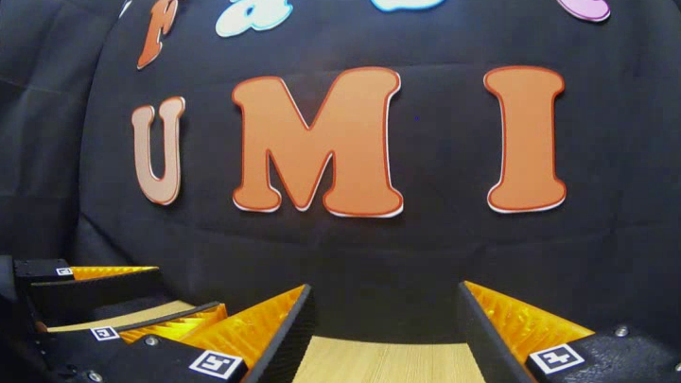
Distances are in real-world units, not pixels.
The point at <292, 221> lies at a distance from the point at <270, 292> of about 22.0 cm.
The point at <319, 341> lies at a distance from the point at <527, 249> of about 53.1 cm.
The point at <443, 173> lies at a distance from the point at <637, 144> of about 44.4 cm.
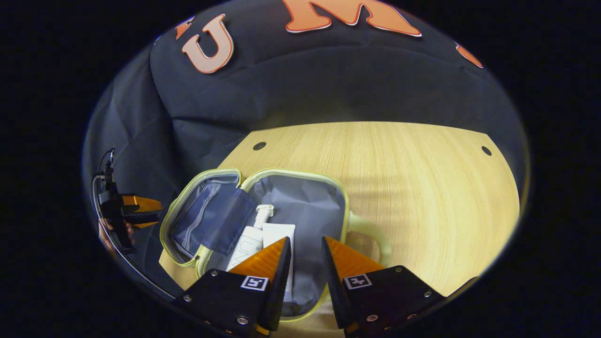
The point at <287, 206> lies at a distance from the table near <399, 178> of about 24.8 cm.
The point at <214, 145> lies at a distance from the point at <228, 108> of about 24.7 cm.
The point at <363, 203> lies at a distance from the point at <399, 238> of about 10.8 cm.
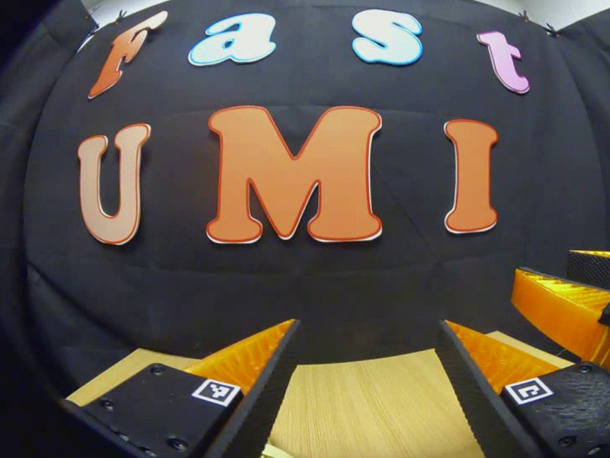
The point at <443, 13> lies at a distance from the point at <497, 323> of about 109.7 cm.
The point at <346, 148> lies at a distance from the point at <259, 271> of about 34.0 cm.
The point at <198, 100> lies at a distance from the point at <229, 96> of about 8.8 cm.
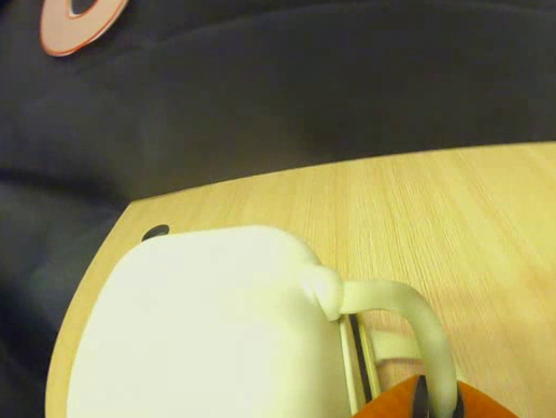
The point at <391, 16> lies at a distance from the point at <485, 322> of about 48.2 cm.
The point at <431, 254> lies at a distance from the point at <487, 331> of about 14.9 cm.
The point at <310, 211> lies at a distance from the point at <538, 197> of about 38.8 cm.
